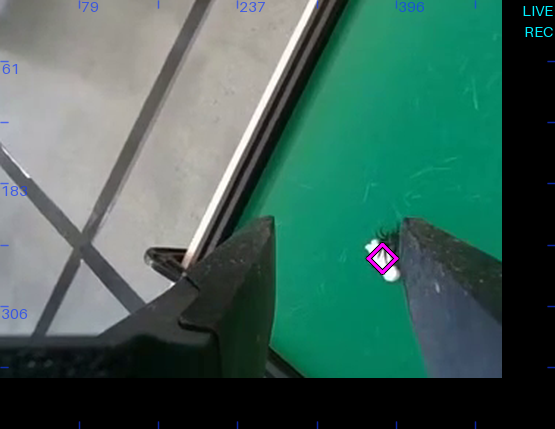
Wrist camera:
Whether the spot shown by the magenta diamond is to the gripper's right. Yes.
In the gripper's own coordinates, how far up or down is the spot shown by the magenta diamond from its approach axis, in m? It's 0.152 m down.
